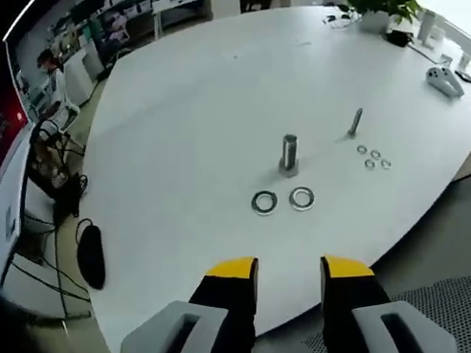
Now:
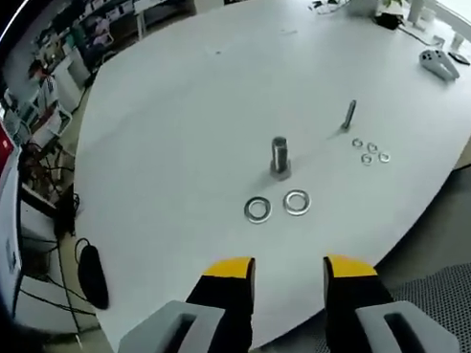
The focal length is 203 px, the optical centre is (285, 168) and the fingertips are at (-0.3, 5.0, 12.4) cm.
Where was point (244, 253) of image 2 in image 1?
[247, 253]
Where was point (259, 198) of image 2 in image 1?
[266, 192]
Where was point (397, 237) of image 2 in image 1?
[395, 239]
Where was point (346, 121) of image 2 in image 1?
[352, 128]
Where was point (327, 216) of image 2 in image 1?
[330, 214]
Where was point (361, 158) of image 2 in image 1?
[364, 163]
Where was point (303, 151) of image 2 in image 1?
[310, 152]
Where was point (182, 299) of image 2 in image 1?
[185, 300]
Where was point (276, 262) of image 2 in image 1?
[279, 256]
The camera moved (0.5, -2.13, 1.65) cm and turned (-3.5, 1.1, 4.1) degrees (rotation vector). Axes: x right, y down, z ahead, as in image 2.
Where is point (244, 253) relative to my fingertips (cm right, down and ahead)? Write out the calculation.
Same point in image 1: (247, 253)
Lens distortion: too large to triangulate
Depth ≈ 23.6 cm
Right of the camera ≈ -5.1 cm
Down from the camera ≈ 10.8 cm
From the fingertips = (right, down, depth) - fingertips = (-5.1, 10.8, 23.6) - (-0.3, 5.0, 12.4) = (-4.8, 5.8, 11.2) cm
Between the fingers? no
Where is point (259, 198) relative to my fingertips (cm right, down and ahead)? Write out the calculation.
Same point in image 1: (266, 192)
Lens distortion: small
With the camera's turn undone = (266, 192) rotated by (3.5, -1.1, -4.1) degrees = (263, 181)
Parallax in y = 181 - 198 = -17 px
Pixels from centre = 181 - 168 = 13 px
Depth = (focal length × move down - pixels from centre × move ahead) / parallax = (203 × (-2.13) - 13 × 1.65) / (-17) = (-432.39 - 21.45) / (-17) = -453.84 / (-17) = 26.7 cm
Right of the camera ≈ -3.4 cm
Down from the camera ≈ 4.1 cm
From the fingertips = (right, down, depth) - fingertips = (-3.4, 4.1, 26.7) - (-0.3, 5.0, 12.4) = (-3.1, -0.9, 14.3) cm
Between the fingers? no
